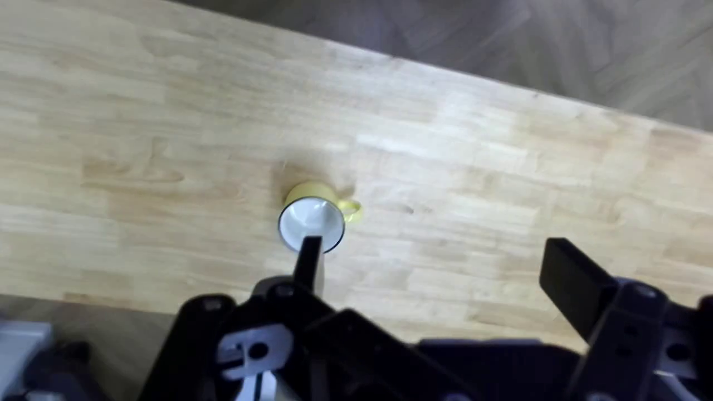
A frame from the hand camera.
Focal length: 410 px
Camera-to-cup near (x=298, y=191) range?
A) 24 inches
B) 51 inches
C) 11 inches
A
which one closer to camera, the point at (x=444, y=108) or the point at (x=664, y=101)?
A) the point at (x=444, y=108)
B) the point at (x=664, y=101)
A
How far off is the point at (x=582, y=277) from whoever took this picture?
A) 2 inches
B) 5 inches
B
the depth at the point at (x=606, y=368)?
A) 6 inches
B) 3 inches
B
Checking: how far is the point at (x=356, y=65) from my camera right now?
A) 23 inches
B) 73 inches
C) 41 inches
A
